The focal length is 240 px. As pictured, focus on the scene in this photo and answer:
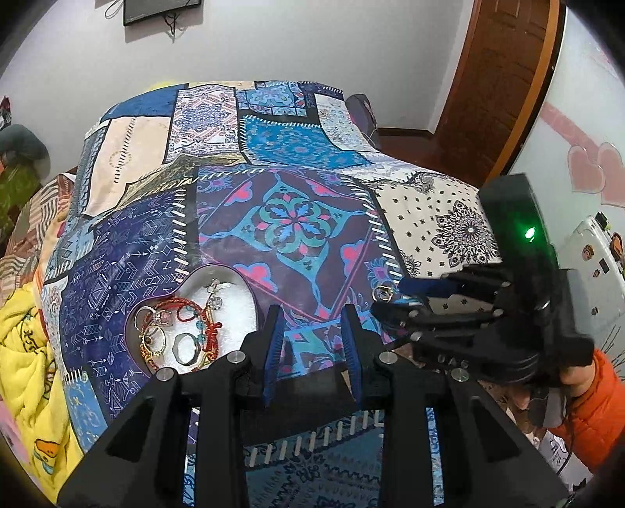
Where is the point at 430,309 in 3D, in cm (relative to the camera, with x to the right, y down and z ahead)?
(11.6, 5.7, 21.4)

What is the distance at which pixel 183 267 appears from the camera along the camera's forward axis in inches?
7.51

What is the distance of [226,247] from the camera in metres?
0.207

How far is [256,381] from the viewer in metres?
0.070

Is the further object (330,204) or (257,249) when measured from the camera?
(330,204)

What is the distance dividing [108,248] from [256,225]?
0.163 m

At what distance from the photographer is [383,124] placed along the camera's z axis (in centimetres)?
170.0

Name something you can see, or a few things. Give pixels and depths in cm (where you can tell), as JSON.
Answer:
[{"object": "wooden door", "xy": [496, 79]}, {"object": "patchwork bedspread", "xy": [293, 219], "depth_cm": 23.1}, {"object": "purple heart-shaped jewelry box", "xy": [235, 292], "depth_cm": 15.6}, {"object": "red cord bracelet", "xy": [196, 315]}, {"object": "yellow blanket", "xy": [23, 344]}]

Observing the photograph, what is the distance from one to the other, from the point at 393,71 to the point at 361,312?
1821 mm

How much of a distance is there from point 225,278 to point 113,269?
121 millimetres

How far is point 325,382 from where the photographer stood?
15.6 cm

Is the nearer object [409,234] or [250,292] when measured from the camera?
[250,292]

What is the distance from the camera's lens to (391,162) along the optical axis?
0.489 meters

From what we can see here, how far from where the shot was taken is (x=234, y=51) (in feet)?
2.921

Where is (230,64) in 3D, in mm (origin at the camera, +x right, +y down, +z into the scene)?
(-449, -1009, 941)

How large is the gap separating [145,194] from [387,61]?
1749 millimetres

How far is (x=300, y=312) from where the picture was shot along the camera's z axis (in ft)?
0.630

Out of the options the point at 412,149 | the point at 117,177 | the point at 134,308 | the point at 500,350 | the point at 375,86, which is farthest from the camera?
the point at 412,149
